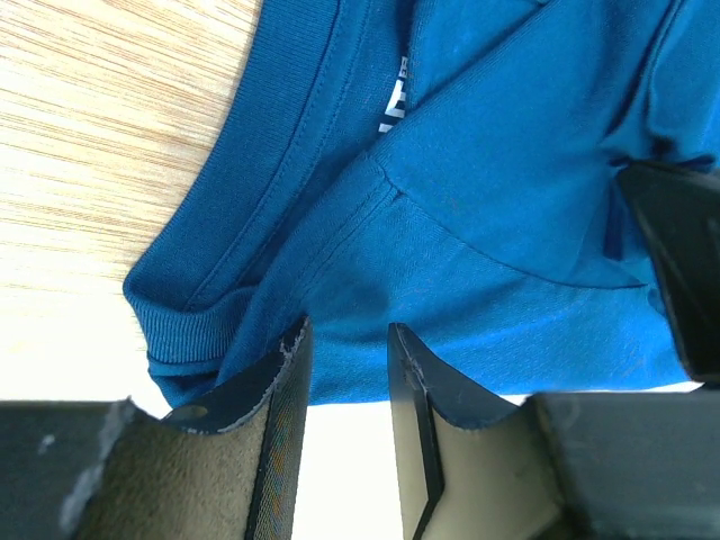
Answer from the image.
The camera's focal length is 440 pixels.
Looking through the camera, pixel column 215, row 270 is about 12.3 centimetres away.
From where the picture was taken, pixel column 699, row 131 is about 17.1 centimetres away.
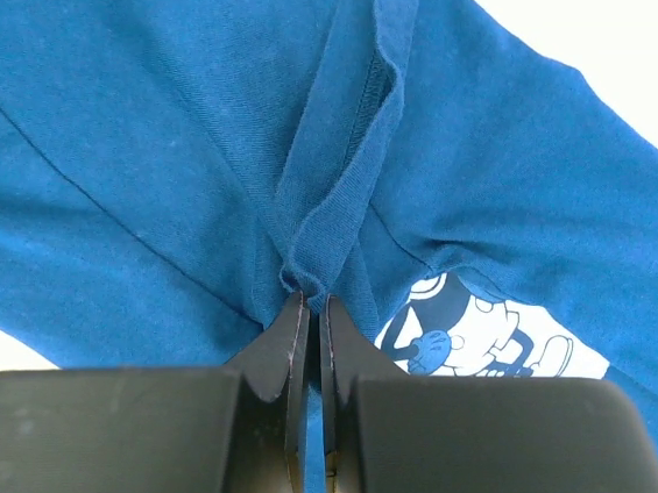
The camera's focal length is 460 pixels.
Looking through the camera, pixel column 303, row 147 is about 16.2 centimetres away.
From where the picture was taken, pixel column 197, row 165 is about 17.1 centimetres away.
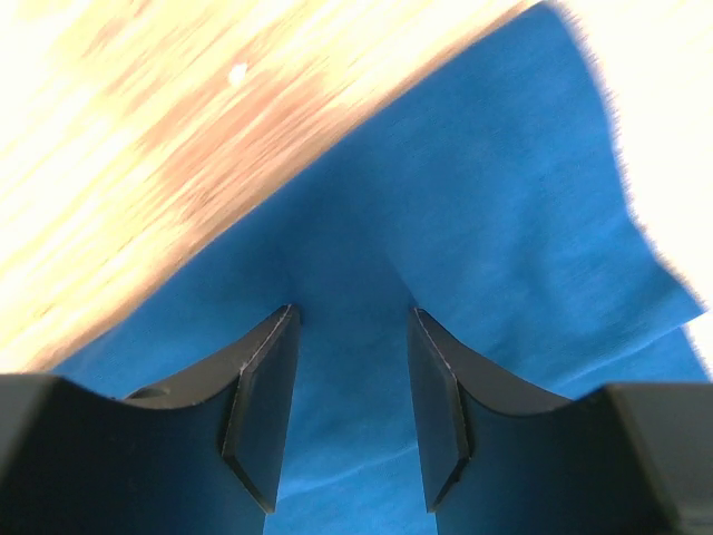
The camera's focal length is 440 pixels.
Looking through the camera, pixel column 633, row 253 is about 14.6 centimetres away.
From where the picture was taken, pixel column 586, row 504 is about 4.0 centimetres away.
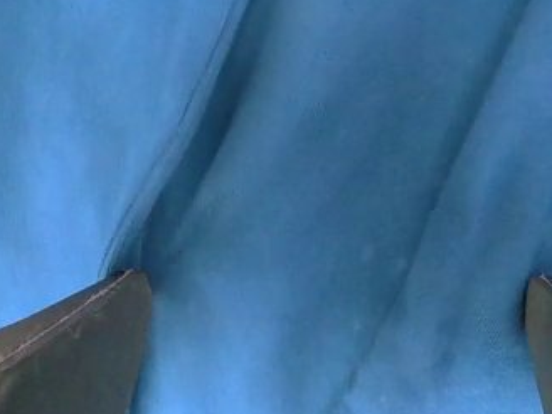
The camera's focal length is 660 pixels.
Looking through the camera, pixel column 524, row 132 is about 12.5 centimetres away.
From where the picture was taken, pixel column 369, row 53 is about 12.8 centimetres away.
